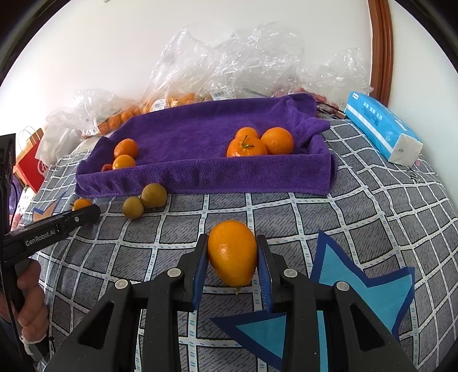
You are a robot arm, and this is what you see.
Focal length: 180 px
In the camera's frame, what displacement brings the oval orange fruit near x=232, y=247 to where the blue tissue pack near x=358, y=110 is? Give left/right, up/down and forward/back.
=> Right by 227 mm / up by 182 mm / forward by 138 mm.
Does the width of the oval orange fruit near x=232, y=247 fall short of 40 mm?
=> Yes.
